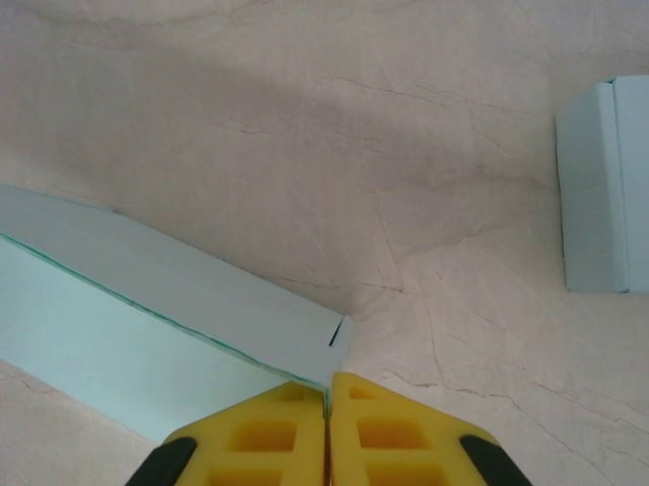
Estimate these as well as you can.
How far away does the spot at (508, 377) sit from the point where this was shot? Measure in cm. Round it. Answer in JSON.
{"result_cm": 22}
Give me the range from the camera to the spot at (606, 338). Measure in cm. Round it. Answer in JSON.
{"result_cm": 22}
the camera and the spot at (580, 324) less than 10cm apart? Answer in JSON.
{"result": false}
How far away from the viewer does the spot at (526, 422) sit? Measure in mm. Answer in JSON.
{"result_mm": 218}
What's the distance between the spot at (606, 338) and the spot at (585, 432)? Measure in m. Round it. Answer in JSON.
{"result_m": 0.05}
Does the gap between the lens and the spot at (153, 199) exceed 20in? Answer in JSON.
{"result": false}
